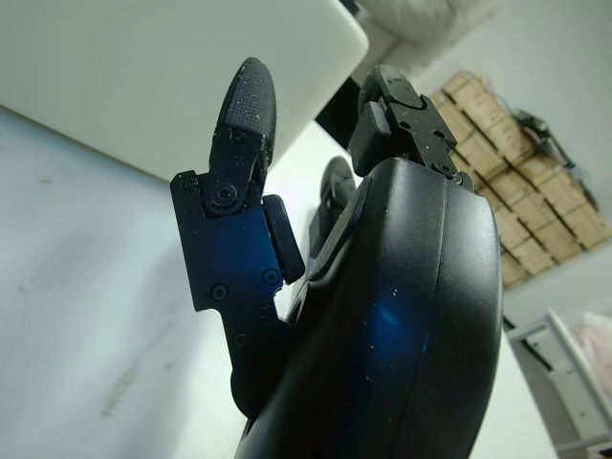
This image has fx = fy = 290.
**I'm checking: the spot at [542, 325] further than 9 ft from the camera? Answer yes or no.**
no

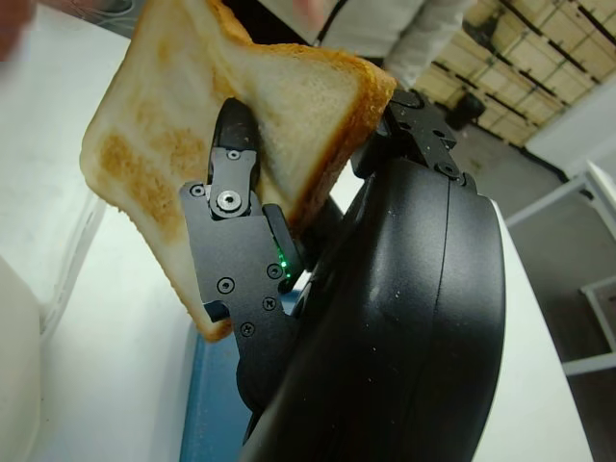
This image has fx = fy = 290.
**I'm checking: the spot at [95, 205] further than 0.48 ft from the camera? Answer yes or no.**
yes

